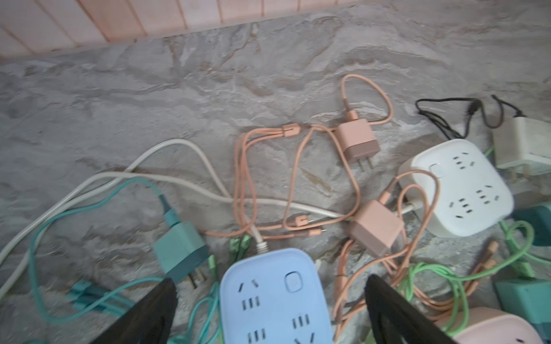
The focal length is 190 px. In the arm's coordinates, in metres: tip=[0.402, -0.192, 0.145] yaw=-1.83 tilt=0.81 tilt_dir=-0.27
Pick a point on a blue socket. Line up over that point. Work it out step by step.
Blue socket: at (274, 297)
Spot straight below the gripper: (267, 268)
Offset right in the picture ≈ 0.006 m
Offset up in the picture ≈ -0.024 m
Picture right, in the arm's axes = (cos(yaw), sin(yaw)) = (cos(-1.83), sin(-1.83)) = (-0.256, -0.967)
Picture up, in the arm's axes = (-sin(yaw), cos(yaw)) = (0.967, -0.256)
Move = offset right × picture right + offset up × picture up = 0.006 × (-0.256, -0.967) + (-0.024) × (0.967, -0.256) = (-0.025, 0.000) m
Target = tip + move = (0.402, -0.192) + (-0.025, 0.000) = (0.377, -0.192) m
Length of the move = √((-0.025)² + 0.000²) = 0.025 m
Already lined up (within 0.02 m)? 0.025 ≥ 0.02, so no
